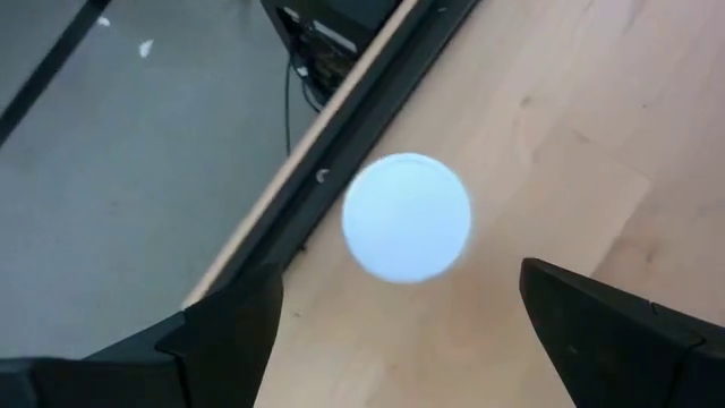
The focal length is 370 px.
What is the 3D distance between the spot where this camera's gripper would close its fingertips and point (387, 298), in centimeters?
5.8

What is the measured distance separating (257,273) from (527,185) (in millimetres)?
124

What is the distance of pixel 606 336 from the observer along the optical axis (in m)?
0.073

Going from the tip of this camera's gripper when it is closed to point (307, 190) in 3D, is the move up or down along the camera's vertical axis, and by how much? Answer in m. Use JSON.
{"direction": "up", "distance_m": 0.026}

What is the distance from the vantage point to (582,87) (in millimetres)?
166

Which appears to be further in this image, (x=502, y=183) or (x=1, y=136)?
(x=1, y=136)

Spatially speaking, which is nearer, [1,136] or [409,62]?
[409,62]

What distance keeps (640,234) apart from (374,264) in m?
0.132

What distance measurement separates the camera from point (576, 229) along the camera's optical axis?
0.160 meters

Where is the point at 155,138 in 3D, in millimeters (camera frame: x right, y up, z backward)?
(-586, 193, -1018)

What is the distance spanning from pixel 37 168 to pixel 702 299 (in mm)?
1408

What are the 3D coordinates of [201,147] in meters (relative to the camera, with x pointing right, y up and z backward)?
(-0.452, 0.165, -1.003)

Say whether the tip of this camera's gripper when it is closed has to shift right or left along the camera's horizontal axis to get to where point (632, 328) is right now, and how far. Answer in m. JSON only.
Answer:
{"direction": "right", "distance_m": 0.039}

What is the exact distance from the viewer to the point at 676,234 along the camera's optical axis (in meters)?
0.156

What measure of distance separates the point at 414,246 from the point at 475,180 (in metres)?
0.081

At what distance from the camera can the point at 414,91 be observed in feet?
0.563

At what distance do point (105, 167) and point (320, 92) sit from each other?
0.708m

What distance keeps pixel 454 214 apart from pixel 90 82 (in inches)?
51.55

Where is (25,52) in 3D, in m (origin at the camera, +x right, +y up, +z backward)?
(-1.000, 0.456, -1.070)

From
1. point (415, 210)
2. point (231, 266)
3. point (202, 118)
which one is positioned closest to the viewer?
point (415, 210)

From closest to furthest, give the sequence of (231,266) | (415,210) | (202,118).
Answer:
(415,210) < (231,266) < (202,118)

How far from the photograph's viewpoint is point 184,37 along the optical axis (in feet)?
3.419

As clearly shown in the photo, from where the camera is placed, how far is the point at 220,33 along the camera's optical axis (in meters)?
1.034

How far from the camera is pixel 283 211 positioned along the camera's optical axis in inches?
6.05

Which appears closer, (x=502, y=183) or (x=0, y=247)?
(x=502, y=183)

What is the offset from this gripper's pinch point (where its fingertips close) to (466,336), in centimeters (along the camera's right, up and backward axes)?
(3.4, -3.7, -5.0)

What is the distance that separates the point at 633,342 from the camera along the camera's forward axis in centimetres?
6.7
